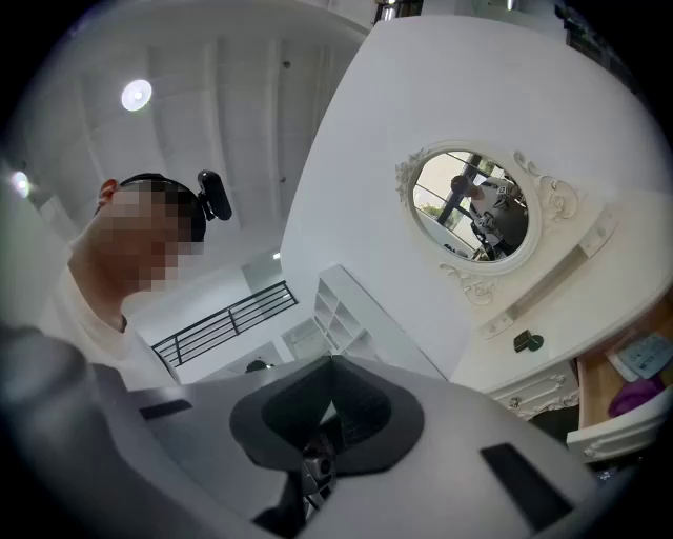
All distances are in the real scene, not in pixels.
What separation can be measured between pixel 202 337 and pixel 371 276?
363.7 centimetres

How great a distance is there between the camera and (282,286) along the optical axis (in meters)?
3.653

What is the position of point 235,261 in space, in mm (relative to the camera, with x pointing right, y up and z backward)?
(-2782, 394, -4020)

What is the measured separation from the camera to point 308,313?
3.155 m

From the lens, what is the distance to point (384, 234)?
97.5cm

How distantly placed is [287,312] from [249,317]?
89.8 cm

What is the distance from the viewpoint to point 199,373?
2089 mm

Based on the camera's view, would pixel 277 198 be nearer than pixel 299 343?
No

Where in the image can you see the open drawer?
(604,384)

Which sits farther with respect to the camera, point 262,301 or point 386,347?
point 262,301

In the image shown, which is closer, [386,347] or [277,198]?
[386,347]

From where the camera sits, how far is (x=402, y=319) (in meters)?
1.179

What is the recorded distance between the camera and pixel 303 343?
3612 millimetres

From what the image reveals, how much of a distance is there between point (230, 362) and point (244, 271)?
2434 millimetres

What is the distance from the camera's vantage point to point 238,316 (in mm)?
3089

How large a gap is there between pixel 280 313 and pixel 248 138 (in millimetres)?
4052

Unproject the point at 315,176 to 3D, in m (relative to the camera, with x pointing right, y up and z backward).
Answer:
(-0.165, 0.885, -1.276)

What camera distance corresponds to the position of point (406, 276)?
38.46 inches
